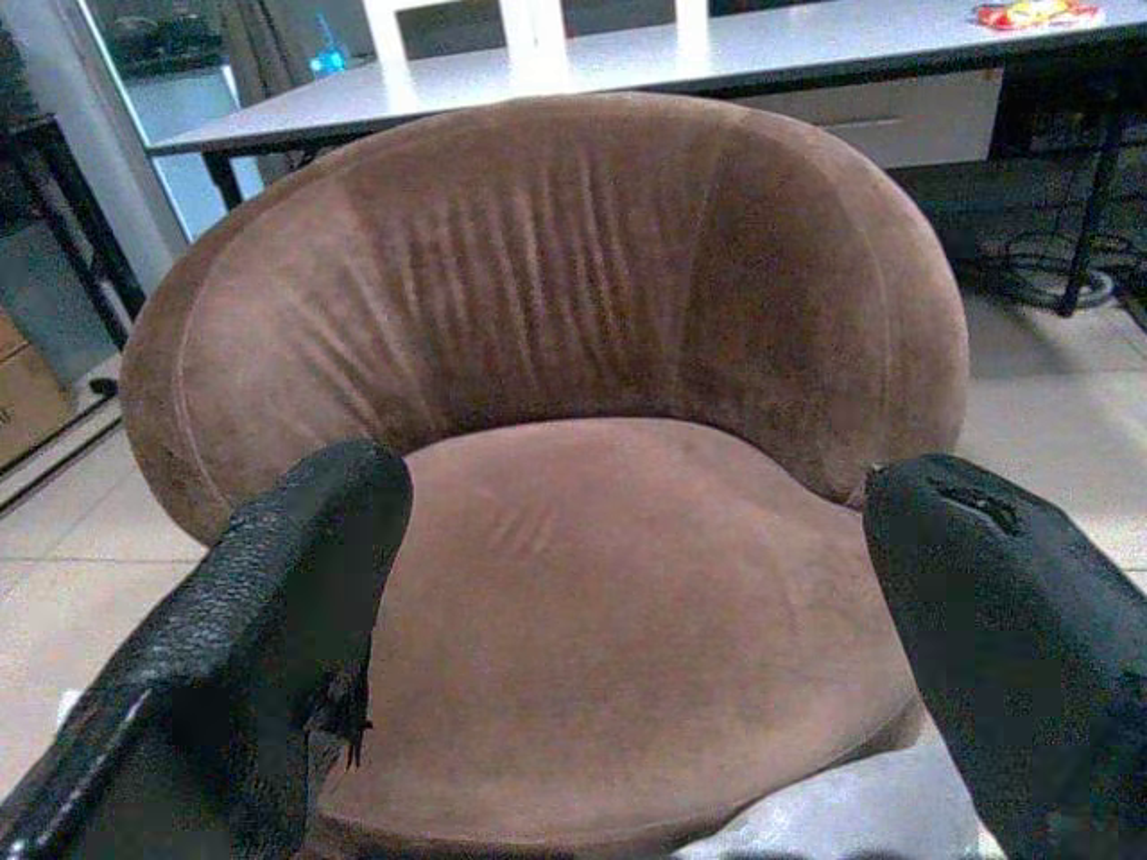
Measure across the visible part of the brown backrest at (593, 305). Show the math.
True size ~ 79.7 cm
Opposite edges: (134, 334), (953, 283)
Size in the image = sqrt((953 - 134)**2 + (334 - 283)**2) = 821 px
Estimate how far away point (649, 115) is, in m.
0.839
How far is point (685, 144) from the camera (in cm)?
81.6
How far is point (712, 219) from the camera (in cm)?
79.3
